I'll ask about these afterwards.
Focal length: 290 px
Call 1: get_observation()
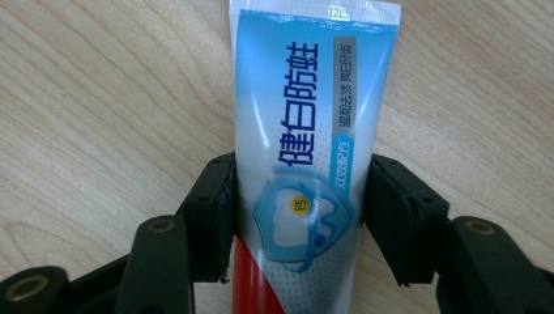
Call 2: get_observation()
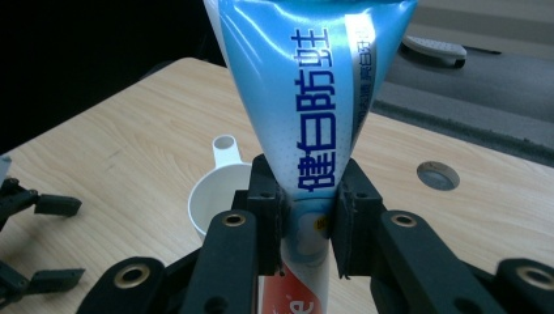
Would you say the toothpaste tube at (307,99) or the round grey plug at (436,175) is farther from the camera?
The round grey plug
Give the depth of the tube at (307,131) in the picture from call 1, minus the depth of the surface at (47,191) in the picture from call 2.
-29.5 centimetres
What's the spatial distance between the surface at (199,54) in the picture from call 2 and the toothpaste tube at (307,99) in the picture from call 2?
168.5 centimetres
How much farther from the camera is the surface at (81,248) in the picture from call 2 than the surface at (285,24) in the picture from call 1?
22.1 centimetres
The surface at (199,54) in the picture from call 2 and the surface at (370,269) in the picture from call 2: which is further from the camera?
The surface at (199,54) in the picture from call 2
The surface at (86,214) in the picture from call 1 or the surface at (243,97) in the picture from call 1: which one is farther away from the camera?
The surface at (86,214) in the picture from call 1
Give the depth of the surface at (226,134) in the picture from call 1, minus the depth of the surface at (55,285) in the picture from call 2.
-14.7 centimetres
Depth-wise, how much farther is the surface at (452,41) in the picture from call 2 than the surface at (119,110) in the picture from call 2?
76.1 centimetres
